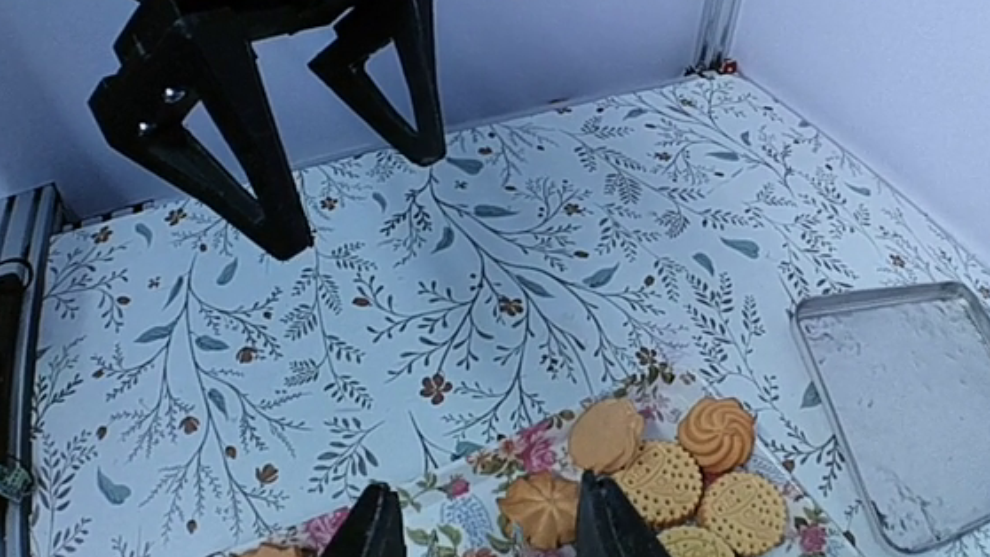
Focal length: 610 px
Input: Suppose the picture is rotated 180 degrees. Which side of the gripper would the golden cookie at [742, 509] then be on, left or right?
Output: left
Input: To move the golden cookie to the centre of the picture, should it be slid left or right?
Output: left
